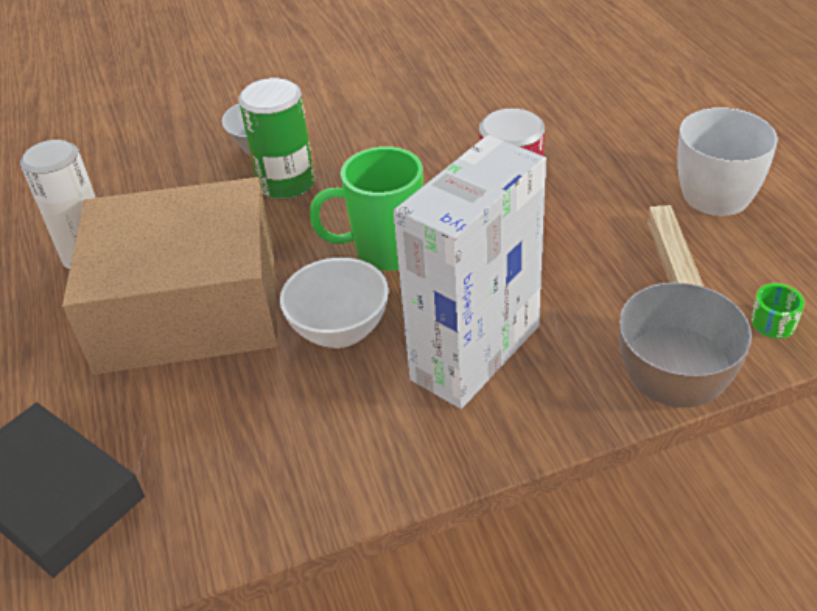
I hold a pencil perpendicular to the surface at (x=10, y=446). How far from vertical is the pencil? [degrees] 0
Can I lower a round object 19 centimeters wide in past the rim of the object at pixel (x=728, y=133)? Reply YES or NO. NO
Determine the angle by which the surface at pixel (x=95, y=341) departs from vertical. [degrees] 0
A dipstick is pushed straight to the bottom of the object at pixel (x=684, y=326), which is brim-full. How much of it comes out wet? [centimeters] 5
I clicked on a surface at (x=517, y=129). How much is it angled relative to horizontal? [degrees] 0
